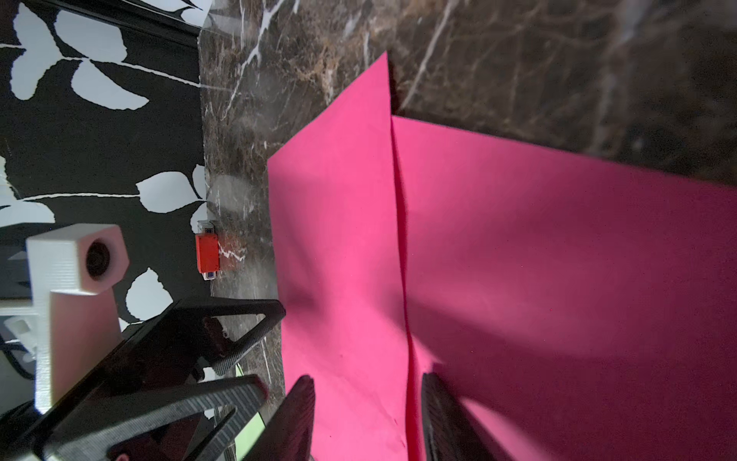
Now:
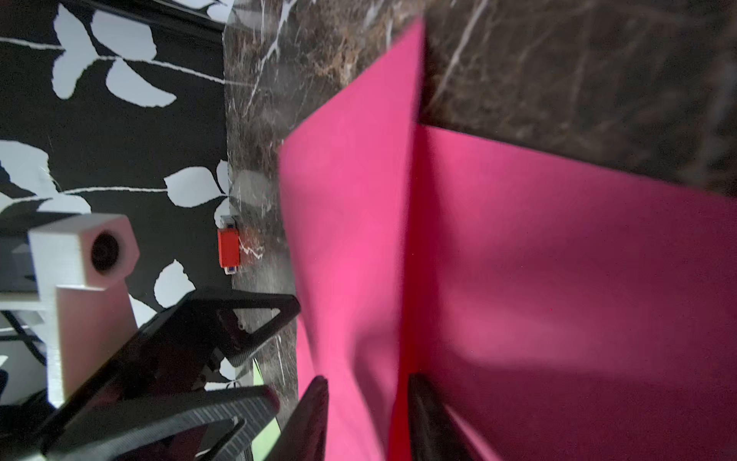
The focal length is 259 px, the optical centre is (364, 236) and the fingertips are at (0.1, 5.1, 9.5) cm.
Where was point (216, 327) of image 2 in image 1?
[201, 336]
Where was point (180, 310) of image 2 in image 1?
[166, 318]
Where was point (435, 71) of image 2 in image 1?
[407, 77]
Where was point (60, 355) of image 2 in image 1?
[50, 360]
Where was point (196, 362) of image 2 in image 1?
[181, 370]
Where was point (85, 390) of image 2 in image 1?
[73, 394]
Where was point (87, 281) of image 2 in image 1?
[81, 286]
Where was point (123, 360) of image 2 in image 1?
[110, 366]
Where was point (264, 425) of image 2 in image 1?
[253, 413]
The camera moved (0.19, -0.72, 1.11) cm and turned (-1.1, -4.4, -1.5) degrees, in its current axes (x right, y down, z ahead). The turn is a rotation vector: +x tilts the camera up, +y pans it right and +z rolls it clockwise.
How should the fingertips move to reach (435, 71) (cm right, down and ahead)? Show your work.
Match in image 1: (407, 77)
Lens distortion: small
With the camera's turn undone = (407, 77) rotated by (1.1, 4.4, 1.5) degrees = (433, 69)
Shift in x = 433 - 435 = -2 px, too small to triangulate
Estimated depth ≈ 8.1 cm
Right of the camera ≈ 2.2 cm
Down from the camera ≈ -4.8 cm
From the fingertips = (right, down, depth) - fingertips = (2.2, -4.8, 8.1) - (0.1, 5.1, 9.5) = (2.1, -9.9, -1.4) cm
Is that point where the fingertips would close? no
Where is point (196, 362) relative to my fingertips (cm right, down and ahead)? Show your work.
Match in image 1: (181, 370)
Lens distortion: small
With the camera's turn undone = (181, 370) rotated by (1.1, 4.4, 1.5) degrees = (208, 353)
Shift in x = 208 - 196 = 12 px
Pixels from centre = 208 - 364 = -156 px
Depth = (focal length · move right - pixels from centre · move ahead) / shift = (259 · 0.19 - (-156) · 1.11) / 12 = (49.21 - (-173.16)) / 12 = 222.37 / 12 = 18.5 cm
Right of the camera ≈ -12.0 cm
Down from the camera ≈ 8.4 cm
From the fingertips = (right, down, depth) - fingertips = (-12.0, 8.4, 18.5) - (0.1, 5.1, 9.5) = (-12.1, 3.3, 9.0) cm
Is that point where the fingertips would close? no
